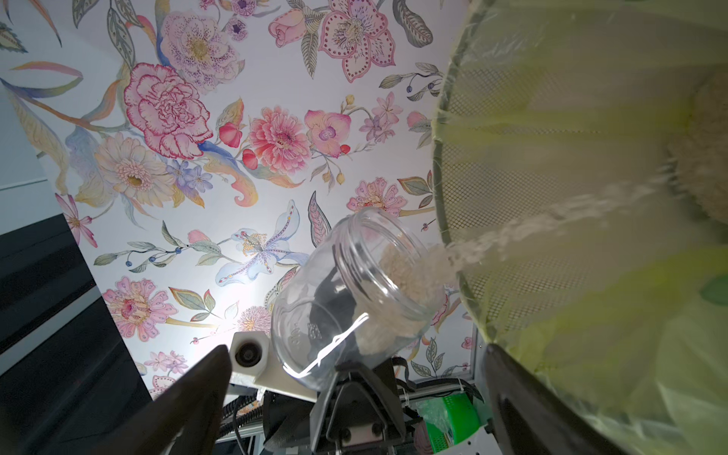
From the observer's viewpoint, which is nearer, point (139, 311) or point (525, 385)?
point (525, 385)

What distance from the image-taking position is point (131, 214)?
0.546 meters

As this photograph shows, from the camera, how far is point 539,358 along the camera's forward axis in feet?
0.517

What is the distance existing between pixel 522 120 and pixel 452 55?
88mm

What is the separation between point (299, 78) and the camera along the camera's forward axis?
50.9 cm

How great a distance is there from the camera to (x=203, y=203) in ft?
1.834

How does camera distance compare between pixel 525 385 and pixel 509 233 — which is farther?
pixel 509 233

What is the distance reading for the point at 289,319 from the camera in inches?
6.02

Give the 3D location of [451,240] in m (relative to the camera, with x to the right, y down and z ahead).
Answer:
(0.098, 0.021, 0.260)

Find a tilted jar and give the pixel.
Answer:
[346, 299]

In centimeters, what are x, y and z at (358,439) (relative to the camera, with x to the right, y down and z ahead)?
(0.2, 13.8, 17.0)

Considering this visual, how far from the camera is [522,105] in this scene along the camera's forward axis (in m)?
0.220

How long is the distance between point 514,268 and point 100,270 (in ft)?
2.627

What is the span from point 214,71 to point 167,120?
0.132 m

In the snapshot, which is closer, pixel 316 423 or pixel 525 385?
pixel 525 385

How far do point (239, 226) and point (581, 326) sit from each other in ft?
1.947

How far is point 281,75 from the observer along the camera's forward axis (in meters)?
0.505

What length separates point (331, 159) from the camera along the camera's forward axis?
1.856 feet
